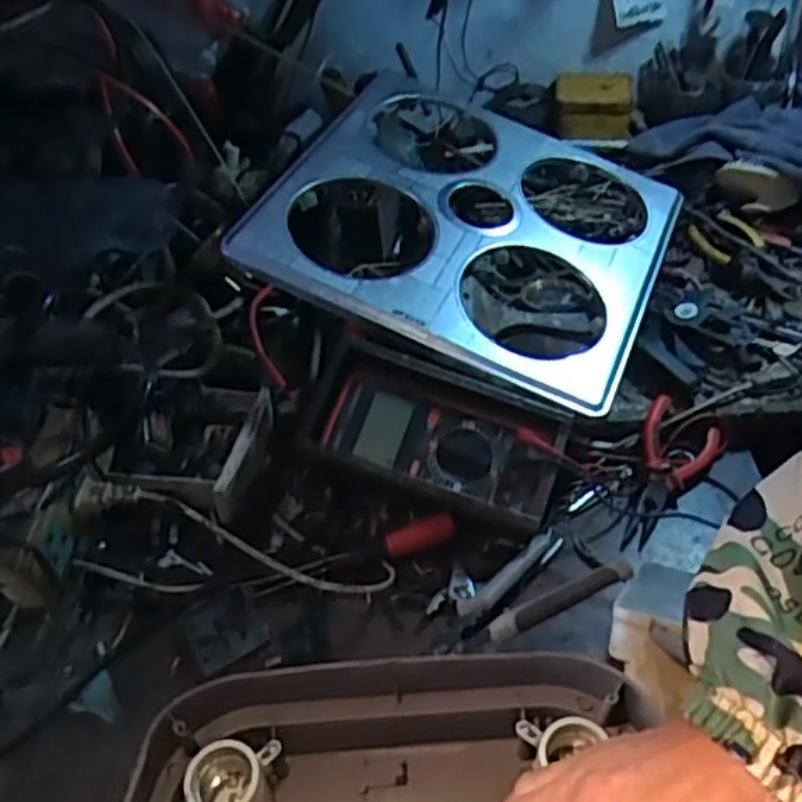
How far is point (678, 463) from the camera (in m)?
0.681
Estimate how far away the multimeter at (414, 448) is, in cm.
65.8
